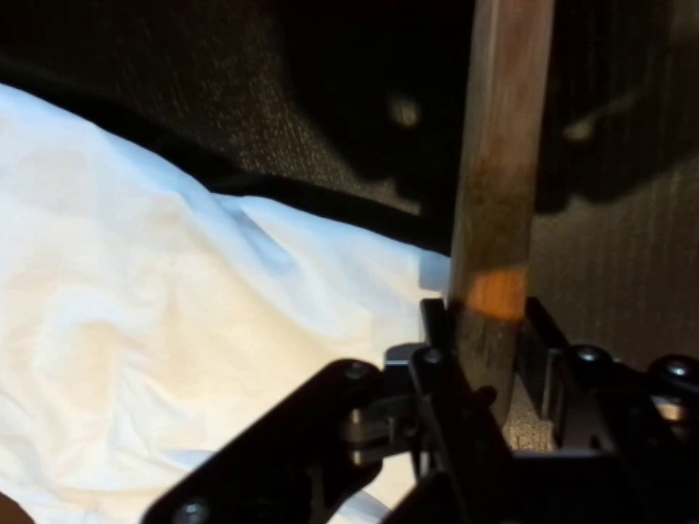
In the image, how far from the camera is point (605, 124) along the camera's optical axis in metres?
0.167

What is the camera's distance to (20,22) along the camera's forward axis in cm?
18.2

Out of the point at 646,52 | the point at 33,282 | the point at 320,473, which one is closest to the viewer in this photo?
the point at 320,473

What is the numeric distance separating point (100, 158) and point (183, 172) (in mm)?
27

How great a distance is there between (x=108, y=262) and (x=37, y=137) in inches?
1.87

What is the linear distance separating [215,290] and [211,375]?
0.046 metres

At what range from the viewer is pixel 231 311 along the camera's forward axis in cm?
20.6

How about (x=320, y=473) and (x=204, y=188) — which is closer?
(x=320, y=473)

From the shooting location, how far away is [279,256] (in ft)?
0.625

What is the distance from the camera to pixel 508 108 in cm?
13.9

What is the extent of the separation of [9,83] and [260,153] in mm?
89

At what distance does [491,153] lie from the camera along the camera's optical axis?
143 mm

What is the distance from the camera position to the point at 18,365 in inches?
9.12

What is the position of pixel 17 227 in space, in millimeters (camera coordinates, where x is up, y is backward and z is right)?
(13, -203, -120)

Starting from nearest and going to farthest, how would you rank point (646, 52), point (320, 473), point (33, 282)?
point (320, 473)
point (646, 52)
point (33, 282)

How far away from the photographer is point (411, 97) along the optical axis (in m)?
0.173

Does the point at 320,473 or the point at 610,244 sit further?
the point at 610,244

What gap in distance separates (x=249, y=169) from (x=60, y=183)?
0.064m

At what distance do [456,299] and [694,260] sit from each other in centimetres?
10.1

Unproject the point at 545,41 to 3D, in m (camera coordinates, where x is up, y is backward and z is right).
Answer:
(0.057, -0.135, 0.051)

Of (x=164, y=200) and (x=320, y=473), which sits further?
(x=164, y=200)

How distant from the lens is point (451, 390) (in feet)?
0.347

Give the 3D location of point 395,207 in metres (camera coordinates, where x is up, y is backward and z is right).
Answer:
(0.020, -0.197, 0.017)
